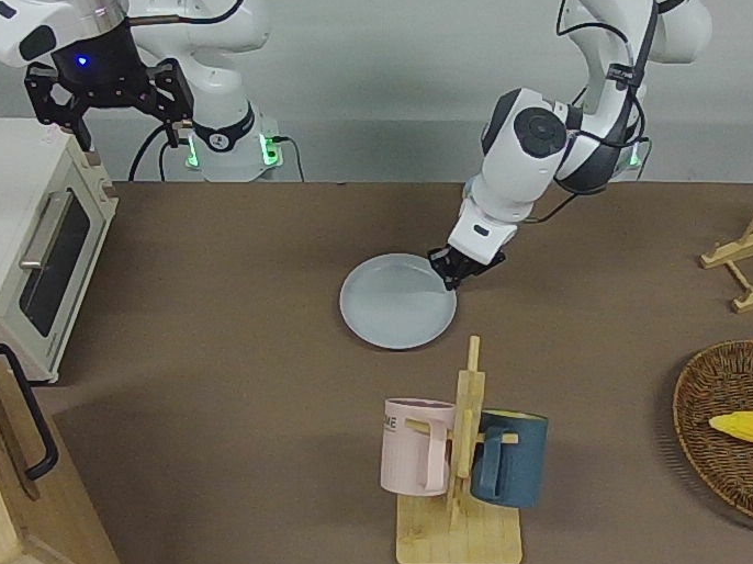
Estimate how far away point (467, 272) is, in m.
1.05
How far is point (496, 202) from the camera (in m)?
0.87
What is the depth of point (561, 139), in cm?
81.2
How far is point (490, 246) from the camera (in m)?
0.89
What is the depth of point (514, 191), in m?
0.84
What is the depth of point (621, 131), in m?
0.89
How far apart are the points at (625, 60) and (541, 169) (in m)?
0.20
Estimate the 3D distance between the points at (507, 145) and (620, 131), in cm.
17.8
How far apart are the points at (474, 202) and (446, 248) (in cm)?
12.4
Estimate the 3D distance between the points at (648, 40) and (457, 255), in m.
0.38
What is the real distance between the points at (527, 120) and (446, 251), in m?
0.26
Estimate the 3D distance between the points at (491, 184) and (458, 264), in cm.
19.1
